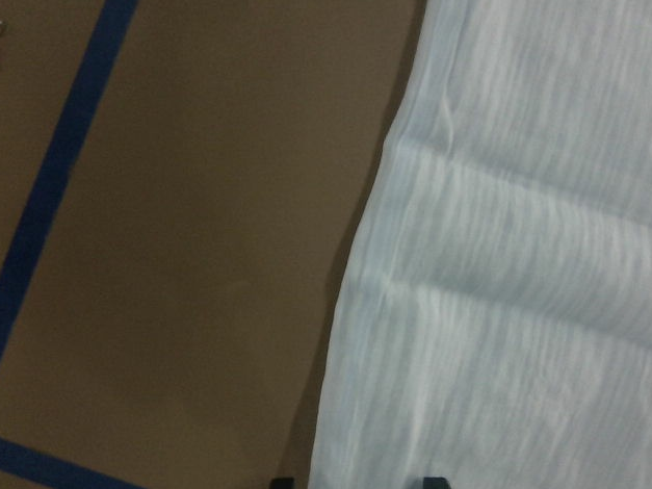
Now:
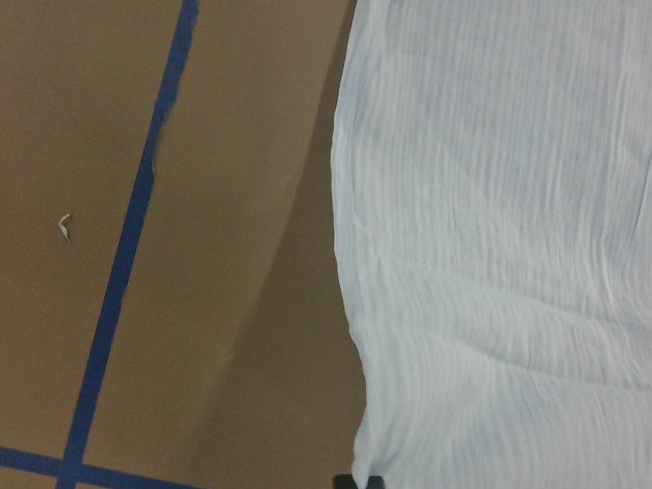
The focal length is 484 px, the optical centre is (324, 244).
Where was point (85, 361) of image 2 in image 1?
[2, 264]
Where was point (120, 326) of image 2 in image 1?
[63, 214]
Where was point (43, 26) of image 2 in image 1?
out of view
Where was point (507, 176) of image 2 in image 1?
out of view
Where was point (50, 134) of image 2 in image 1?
out of view
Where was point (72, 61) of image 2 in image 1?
out of view
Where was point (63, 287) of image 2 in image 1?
out of view
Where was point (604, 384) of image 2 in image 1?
out of view
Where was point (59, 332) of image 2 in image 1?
out of view
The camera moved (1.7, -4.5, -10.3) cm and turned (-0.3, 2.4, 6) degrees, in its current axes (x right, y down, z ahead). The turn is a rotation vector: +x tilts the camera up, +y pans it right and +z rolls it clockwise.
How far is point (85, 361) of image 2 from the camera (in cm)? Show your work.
Same point in image 1: (2, 264)
Lens distortion: small
With the camera's turn undone = (2, 264) rotated by (0.3, -2.4, -6) degrees = (-24, 298)
Disparity in x = -24 − 85 = -109 px
Pixels from centre = -24 − 324 = -348 px
Depth = (focal length × move right − pixels from centre × move ahead) ÷ disparity = (484 × 1.7 − (-348) × (-10.3)) ÷ (-109) = (822.8 − 3584.4) ÷ (-109) = -2761.6 ÷ (-109) = 25.3 cm
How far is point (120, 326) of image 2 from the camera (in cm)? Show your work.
Same point in image 1: (63, 214)
Lens distortion: small
With the camera's turn undone = (63, 214) rotated by (0.3, -2.4, -6) degrees = (34, 240)
Disparity in x = 34 − 120 = -86 px
Pixels from centre = 34 − 324 = -290 px
Depth = (focal length × move right − pixels from centre × move ahead) ÷ disparity = (484 × 1.7 − (-290) × (-10.3)) ÷ (-86) = (822.8 − 2987) ÷ (-86) = -2164.2 ÷ (-86) = 25.2 cm
